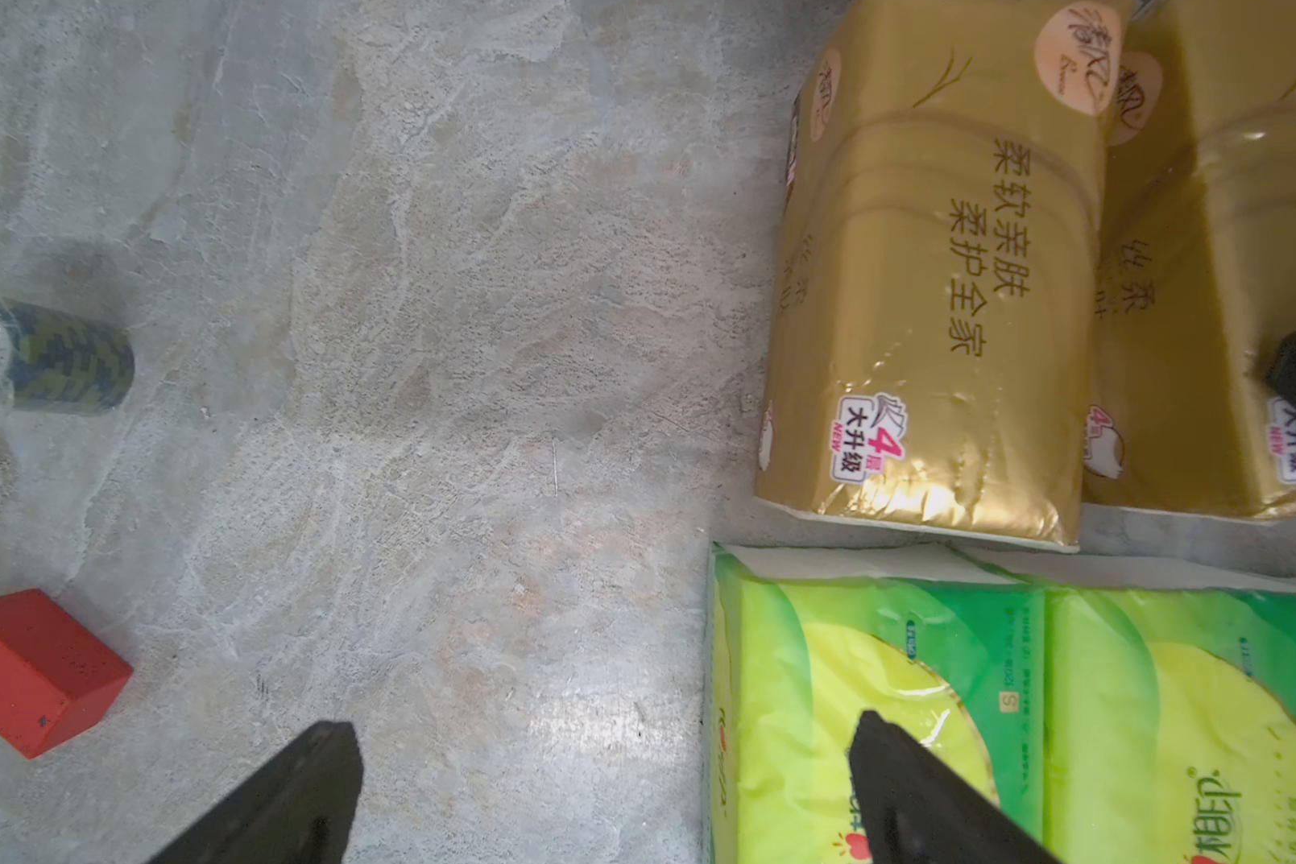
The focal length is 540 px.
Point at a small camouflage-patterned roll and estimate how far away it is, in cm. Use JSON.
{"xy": [9, 353], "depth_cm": 19.1}
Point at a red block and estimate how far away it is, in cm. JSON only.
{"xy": [14, 658], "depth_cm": 20.7}
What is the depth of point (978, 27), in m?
0.163
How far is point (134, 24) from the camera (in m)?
0.236
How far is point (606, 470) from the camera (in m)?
0.230
